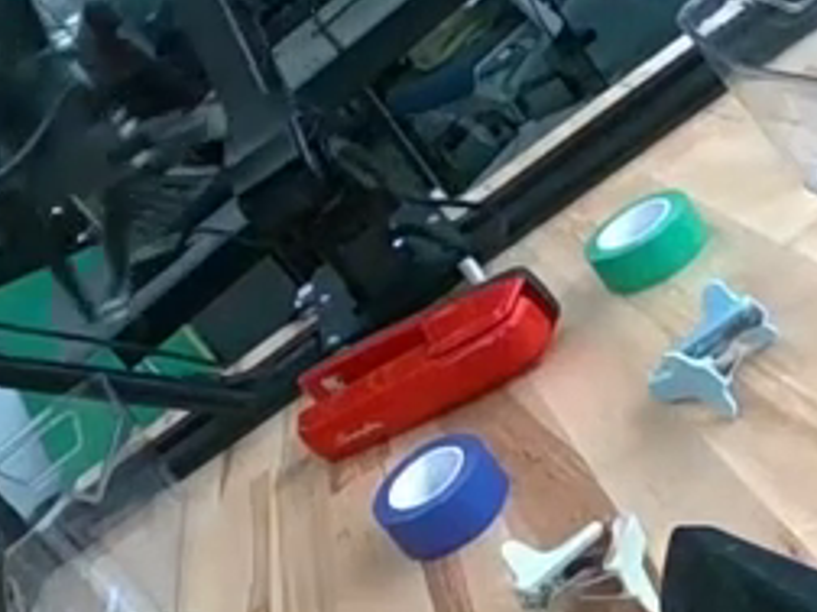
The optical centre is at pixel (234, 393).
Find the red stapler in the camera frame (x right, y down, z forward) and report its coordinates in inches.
(4.6, -1.0, 22.8)

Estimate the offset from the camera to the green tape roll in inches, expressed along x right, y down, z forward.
(8.0, -3.0, 21.7)

